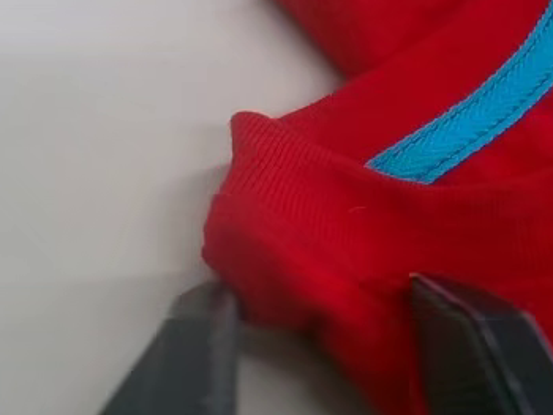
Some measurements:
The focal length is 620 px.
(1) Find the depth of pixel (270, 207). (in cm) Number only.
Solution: 9.6
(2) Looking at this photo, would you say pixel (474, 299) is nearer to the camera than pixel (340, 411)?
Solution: yes
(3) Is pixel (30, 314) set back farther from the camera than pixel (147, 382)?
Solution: yes
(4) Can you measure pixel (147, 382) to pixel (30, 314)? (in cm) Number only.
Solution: 3.9
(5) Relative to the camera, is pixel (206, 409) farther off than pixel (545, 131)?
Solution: no
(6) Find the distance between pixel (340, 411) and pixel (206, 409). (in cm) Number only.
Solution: 4.4
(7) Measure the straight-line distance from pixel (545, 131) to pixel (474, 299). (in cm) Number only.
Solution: 4.9
